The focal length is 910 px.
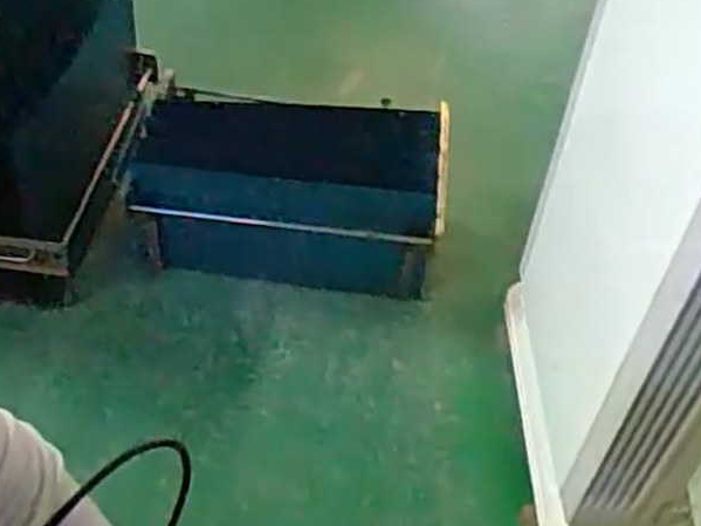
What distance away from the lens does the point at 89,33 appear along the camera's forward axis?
198.1 cm

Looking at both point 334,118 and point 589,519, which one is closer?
point 589,519

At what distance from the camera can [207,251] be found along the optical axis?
2.08m

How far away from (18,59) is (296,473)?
1.04 m

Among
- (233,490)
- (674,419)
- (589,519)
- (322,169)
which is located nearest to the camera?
(674,419)

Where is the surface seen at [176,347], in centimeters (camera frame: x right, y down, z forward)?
(-36.7, 17.7, 191.7)

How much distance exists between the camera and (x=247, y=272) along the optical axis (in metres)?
2.08

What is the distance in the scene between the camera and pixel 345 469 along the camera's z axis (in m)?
1.75

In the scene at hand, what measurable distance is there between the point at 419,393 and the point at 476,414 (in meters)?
0.12

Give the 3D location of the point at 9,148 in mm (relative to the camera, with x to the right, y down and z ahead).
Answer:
(-711, -240, 1899)

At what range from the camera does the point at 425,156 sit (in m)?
1.88

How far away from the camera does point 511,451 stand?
1.73 metres

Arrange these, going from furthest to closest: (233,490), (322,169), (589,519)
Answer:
(322,169) > (233,490) > (589,519)

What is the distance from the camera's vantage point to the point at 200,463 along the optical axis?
1734mm

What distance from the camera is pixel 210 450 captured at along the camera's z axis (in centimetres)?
176.7

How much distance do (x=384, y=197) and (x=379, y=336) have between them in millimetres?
305

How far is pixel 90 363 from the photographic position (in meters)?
1.88

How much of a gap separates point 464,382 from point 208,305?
0.57 metres

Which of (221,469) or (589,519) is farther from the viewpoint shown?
(221,469)

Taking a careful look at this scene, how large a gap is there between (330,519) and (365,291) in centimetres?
54.5

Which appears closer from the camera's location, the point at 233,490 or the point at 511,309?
the point at 233,490

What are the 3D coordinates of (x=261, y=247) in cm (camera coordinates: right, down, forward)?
(-20.6, -3.5, 210.2)

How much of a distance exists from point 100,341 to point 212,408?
0.946 ft
